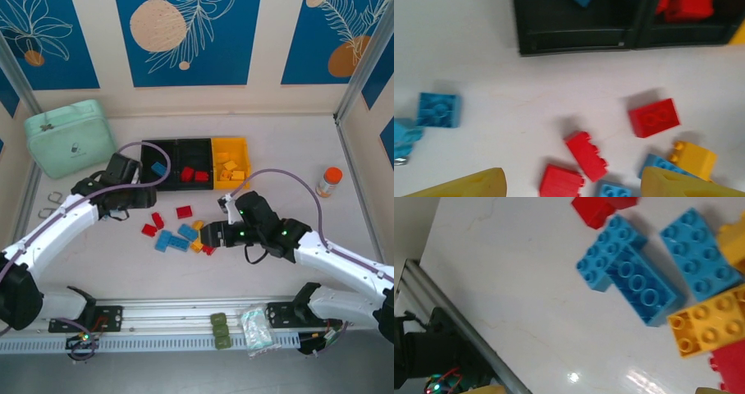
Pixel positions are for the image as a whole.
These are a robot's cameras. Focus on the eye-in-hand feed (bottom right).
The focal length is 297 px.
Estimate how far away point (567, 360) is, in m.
0.296
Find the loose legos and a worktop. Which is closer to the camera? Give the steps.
Loose legos: pixel (688, 265), depth ≈ 20.6 cm
Worktop: pixel (508, 265), depth ≈ 38.4 cm
Compare the depths: 20.6 < 38.4
Closer: loose legos
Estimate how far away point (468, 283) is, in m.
0.447
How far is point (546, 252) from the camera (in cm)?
33.8
